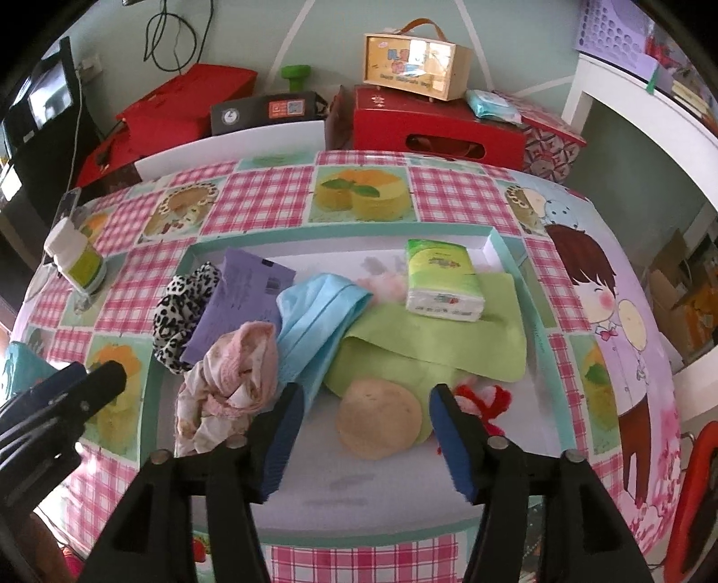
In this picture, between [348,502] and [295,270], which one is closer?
[348,502]

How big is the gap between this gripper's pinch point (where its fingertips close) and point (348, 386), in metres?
0.039

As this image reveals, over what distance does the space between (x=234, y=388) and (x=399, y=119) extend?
469 mm

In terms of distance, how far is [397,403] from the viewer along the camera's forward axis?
0.146 metres

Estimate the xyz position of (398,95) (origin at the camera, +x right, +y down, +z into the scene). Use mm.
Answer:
(70, -456, 432)

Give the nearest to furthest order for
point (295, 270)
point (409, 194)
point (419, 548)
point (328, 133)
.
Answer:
point (419, 548)
point (295, 270)
point (409, 194)
point (328, 133)

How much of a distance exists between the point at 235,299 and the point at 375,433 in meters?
0.132

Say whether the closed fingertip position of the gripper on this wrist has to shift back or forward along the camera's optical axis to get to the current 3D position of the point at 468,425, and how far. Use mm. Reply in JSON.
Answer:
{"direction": "back", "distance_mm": 39}

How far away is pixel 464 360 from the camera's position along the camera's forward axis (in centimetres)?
16.3

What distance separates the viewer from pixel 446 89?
1.231ft

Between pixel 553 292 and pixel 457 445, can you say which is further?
pixel 553 292

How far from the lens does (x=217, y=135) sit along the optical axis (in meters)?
0.349

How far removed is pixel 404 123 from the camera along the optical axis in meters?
0.387

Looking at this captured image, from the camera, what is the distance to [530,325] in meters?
0.192

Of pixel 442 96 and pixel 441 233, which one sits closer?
pixel 441 233

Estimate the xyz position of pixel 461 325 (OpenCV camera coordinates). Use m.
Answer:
(0.062, 0.006, 0.167)

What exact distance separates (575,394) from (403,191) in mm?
283

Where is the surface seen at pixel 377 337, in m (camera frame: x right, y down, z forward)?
(0.008, 0.013, 0.161)

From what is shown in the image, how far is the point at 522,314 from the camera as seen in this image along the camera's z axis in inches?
7.86

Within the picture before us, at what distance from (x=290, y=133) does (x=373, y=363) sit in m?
0.400

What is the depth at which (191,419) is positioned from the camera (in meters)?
0.124

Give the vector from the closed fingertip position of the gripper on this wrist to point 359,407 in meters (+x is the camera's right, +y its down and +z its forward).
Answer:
(-0.004, 0.015, 0.020)

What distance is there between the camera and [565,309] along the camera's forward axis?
0.224m

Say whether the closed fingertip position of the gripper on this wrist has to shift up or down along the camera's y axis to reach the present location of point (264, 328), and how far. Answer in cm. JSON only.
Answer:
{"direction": "up", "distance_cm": 3.0}

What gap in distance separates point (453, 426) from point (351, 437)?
0.078 m

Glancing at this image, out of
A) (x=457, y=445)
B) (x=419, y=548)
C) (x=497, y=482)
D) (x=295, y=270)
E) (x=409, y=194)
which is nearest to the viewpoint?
(x=497, y=482)

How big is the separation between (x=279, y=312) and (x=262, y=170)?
0.250 m
